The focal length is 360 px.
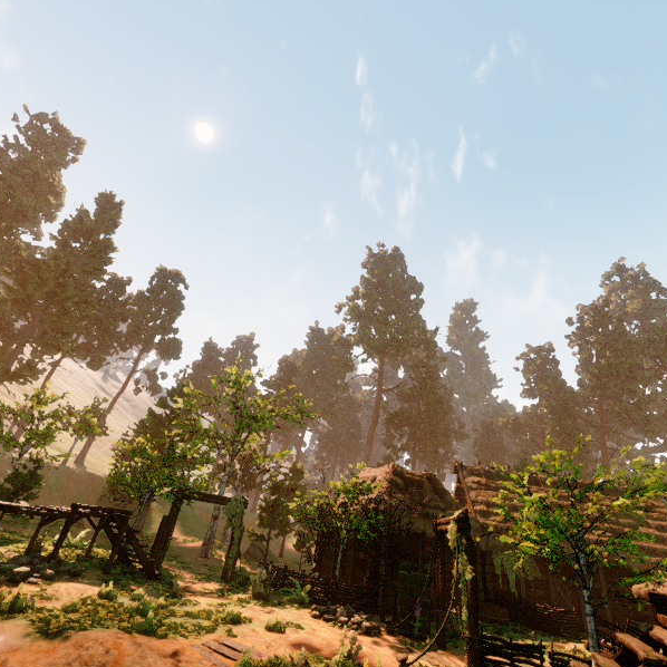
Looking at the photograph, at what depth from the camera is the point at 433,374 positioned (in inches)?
2391

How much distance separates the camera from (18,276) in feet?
130

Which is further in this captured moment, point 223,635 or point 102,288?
point 102,288

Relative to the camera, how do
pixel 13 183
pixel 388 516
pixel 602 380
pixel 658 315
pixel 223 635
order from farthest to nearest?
pixel 658 315, pixel 602 380, pixel 13 183, pixel 388 516, pixel 223 635

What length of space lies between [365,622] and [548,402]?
2208 inches

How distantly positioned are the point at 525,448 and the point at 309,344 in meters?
43.0

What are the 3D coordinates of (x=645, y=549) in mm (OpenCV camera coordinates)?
(16539, 11458, 18471)

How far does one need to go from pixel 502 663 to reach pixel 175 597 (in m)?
10.3

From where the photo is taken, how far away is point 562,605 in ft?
57.8

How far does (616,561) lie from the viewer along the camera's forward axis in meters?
18.3

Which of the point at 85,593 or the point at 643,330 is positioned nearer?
the point at 85,593

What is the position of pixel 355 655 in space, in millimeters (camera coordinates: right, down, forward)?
(506, 7308, 8051)

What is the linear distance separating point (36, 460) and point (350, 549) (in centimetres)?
1555

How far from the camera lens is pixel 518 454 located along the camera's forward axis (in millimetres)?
58730

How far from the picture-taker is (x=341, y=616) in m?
12.2

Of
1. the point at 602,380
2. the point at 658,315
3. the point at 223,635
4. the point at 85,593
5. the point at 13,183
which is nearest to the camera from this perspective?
the point at 223,635

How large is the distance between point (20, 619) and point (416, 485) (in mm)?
16040

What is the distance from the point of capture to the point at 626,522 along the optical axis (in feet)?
66.4

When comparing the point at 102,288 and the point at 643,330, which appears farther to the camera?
the point at 643,330

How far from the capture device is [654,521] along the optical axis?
20.3 m

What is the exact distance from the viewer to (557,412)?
56025 mm

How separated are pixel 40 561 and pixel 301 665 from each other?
9.64 meters

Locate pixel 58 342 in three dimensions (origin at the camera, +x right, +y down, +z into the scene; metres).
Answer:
(-30.64, 1.12, 40.60)
